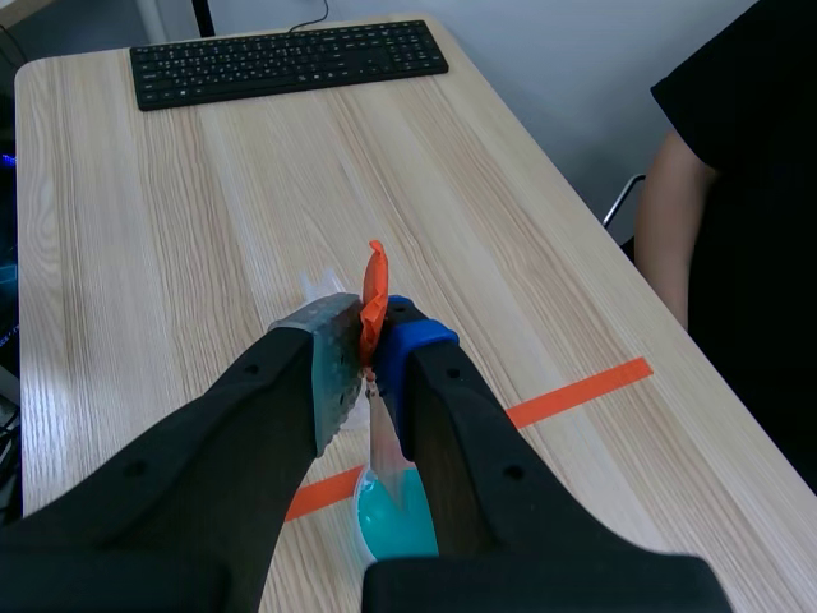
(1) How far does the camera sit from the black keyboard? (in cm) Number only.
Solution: 63.4
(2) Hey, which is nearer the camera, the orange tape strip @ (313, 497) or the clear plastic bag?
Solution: orange tape strip
